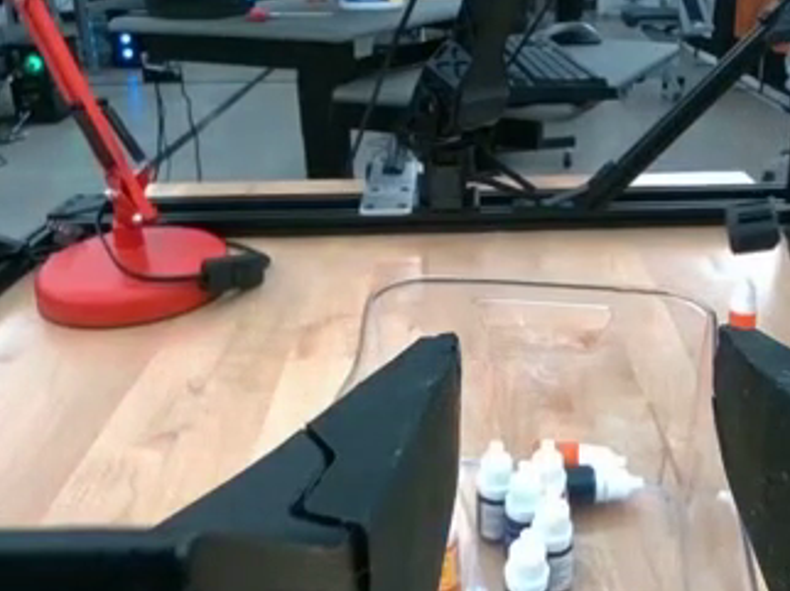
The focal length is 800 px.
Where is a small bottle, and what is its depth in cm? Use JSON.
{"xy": [553, 521], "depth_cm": 35.1}
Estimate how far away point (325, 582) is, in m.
0.05
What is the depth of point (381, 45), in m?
1.14
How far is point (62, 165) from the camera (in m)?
3.62
